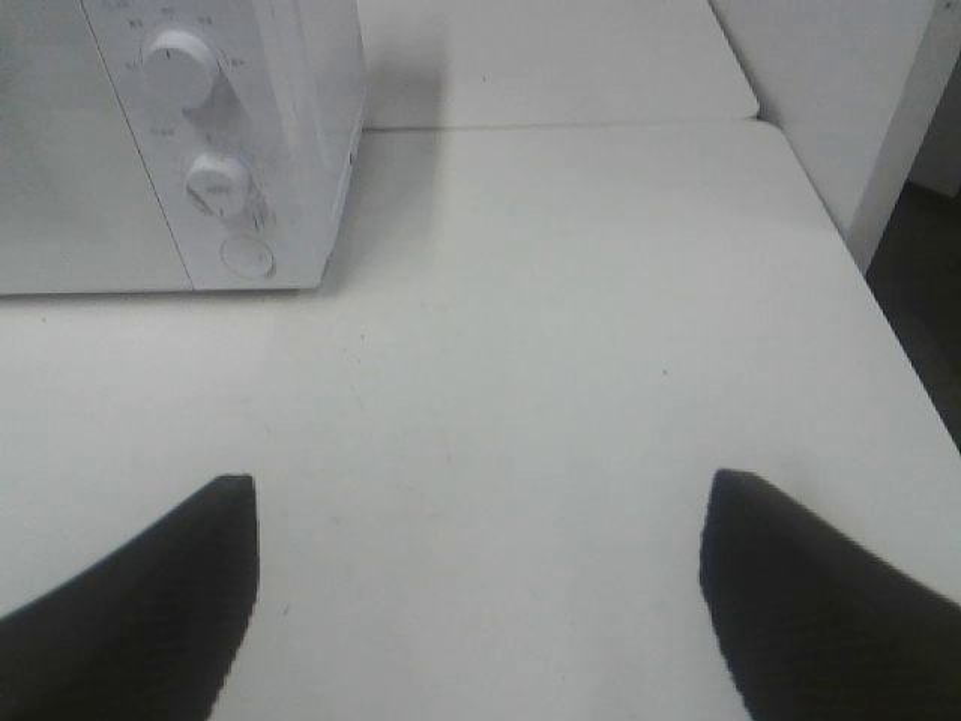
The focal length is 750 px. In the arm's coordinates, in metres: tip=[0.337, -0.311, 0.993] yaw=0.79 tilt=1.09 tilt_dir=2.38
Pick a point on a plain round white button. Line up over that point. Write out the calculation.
Plain round white button: pixel (245, 254)
Spot straight below the gripper: below the picture
Offset right in the picture ≈ -0.162 m
Offset up in the picture ≈ 0.331 m
Picture right, in the arm's axes = (cos(yaw), sin(yaw)) = (cos(0.79), sin(0.79)) = (0.704, 0.710)
Picture up, in the arm's axes = (-sin(yaw), cos(yaw)) = (-0.710, 0.704)
Move = offset right · picture right + offset up · picture up = -0.162 · (0.704, 0.710) + 0.331 · (-0.710, 0.704) = (-0.349, 0.118) m
New position = tip + move = (0.337, -0.311) + (-0.349, 0.118) = (-0.012, -0.193) m
Distance to move = √((-0.349)² + 0.118²) = 0.368 m
Lined up already (within 0.02 m)? 0.368 ≥ 0.02, so no
